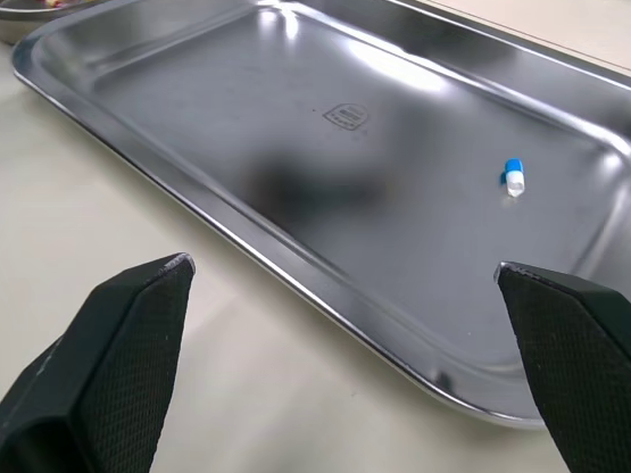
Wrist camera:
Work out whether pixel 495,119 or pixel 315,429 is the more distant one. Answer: pixel 495,119
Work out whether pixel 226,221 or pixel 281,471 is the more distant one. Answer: pixel 226,221
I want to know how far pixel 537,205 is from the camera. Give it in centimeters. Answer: 19.6 cm
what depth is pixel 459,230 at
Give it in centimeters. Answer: 18.5 cm
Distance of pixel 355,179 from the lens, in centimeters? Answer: 20.3 cm
